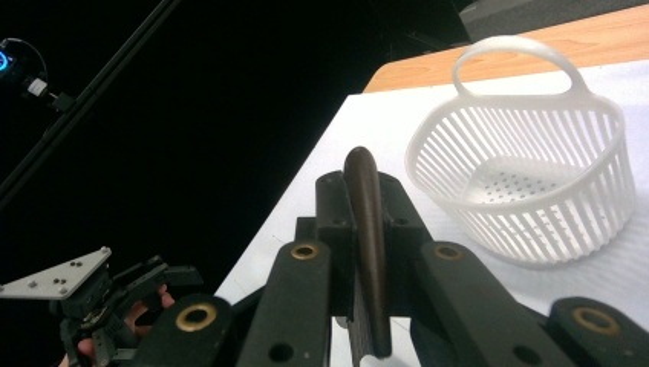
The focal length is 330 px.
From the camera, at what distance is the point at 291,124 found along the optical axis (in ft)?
4.308

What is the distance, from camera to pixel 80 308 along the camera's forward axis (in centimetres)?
31.7

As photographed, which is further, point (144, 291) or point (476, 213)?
point (144, 291)

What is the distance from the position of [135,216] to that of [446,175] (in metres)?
1.008

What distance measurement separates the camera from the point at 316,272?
0.213 feet

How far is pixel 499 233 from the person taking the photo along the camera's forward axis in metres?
0.228

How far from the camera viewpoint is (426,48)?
4.777 ft

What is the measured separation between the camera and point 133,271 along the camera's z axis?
38.7 cm

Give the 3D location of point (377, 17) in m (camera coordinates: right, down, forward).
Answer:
(0.231, -0.716, 1.432)

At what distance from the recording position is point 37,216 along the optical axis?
88.6 cm

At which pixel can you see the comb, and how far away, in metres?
(365,230), 0.082 metres

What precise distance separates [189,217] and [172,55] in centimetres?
52.5

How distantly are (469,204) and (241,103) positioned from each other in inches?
42.79

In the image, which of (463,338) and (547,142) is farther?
(547,142)

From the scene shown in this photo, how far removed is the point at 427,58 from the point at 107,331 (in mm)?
582

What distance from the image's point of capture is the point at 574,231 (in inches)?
8.09

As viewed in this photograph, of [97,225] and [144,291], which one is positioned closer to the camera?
[144,291]

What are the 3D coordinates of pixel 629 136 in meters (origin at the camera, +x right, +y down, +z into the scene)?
(0.238, -0.036, 0.257)
